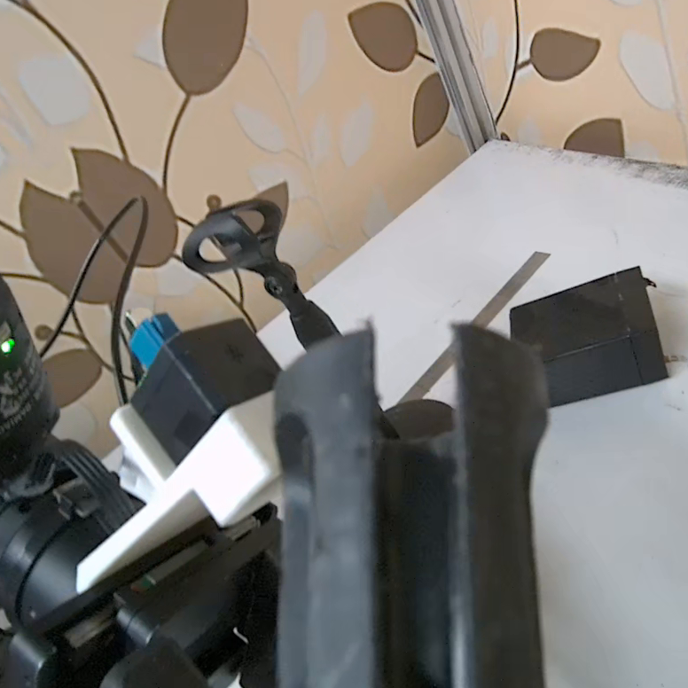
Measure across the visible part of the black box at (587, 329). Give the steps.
True size ≈ 7.9 cm
Edges: (573, 287), (608, 393)
Apparent size = √((608 − 573)² + (393 − 287)²) = 112 px
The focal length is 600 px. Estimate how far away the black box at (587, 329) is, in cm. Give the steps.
Distance = focal length × true size / apparent size = 600 × 7.9 / 112 = 42.3 cm
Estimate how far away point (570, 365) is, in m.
0.41
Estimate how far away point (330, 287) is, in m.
0.72
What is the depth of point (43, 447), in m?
0.24
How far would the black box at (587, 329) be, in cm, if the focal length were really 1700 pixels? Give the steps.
Distance = focal length × true size / apparent size = 1700 × 7.9 / 112 = 119.9 cm
